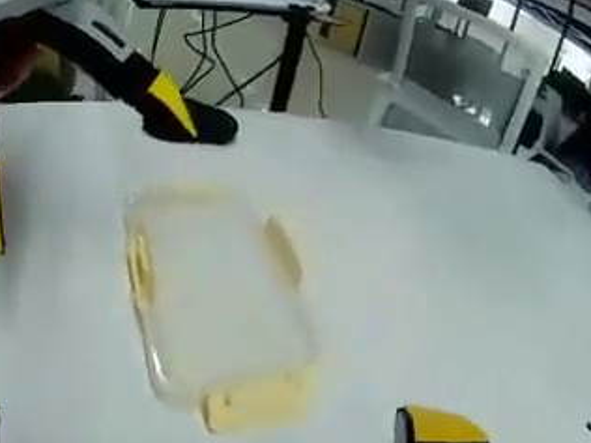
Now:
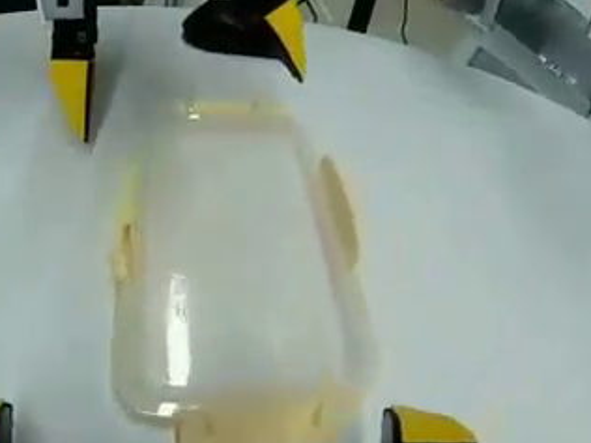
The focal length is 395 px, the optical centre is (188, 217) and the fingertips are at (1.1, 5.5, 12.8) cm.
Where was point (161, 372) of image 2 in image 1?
[186, 367]
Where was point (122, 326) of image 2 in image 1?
[150, 339]
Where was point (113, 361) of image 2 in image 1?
[148, 364]
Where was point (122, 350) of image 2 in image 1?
[156, 353]
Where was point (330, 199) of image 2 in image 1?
[275, 244]
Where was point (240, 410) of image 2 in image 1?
[245, 386]
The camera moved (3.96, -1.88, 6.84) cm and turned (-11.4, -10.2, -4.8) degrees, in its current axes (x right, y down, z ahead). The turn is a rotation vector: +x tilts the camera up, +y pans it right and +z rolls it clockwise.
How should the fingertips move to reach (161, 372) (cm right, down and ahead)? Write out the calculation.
Match in image 1: (186, 367)
Lens distortion: small
With the camera's turn undone = (186, 367) rotated by (11.4, 10.2, 4.8) degrees = (246, 286)
Shift in y = 286 - 372 = -86 px
Pixels from centre = 286 - 217 = 69 px
Depth = (focal length * move down - pixels from centre * move ahead) / shift = (395 * (-1.88) - 69 * 6.84) / (-86) = (-742.6 - 471.96) / (-86) = -1214.56 / (-86) = 14.1 cm
Right of the camera ~ -1.0 cm
Down from the camera ~ 5.9 cm
From the fingertips = (right, down, depth) - fingertips = (-1.0, 5.9, 14.1) - (1.1, 5.5, 12.8) = (-2.1, 0.4, 1.3) cm
Would closing now pinch that exact spot? maybe
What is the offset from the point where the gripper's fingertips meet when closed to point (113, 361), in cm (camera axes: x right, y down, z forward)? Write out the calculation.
Match in image 1: (148, 364)
Lens distortion: small
With the camera's turn undone = (148, 364) rotated by (11.4, 10.2, 4.8) degrees = (211, 278)
Shift in x = 211 - 113 = 98 px
Pixels from centre = 211 - 188 = 23 px
Depth = (focal length * move right - pixels from centre * move ahead) / shift = (395 * 3.96 - 23 * 6.84) / 98 = (1564.2 - 157.32) / 98 = 1406.88 / 98 = 14.4 cm
Right of the camera ~ -2.9 cm
Down from the camera ~ 5.6 cm
From the fingertips = (right, down, depth) - fingertips = (-2.9, 5.6, 14.4) - (1.1, 5.5, 12.8) = (-4.0, 0.1, 1.6) cm
Would closing now pinch that exact spot? no
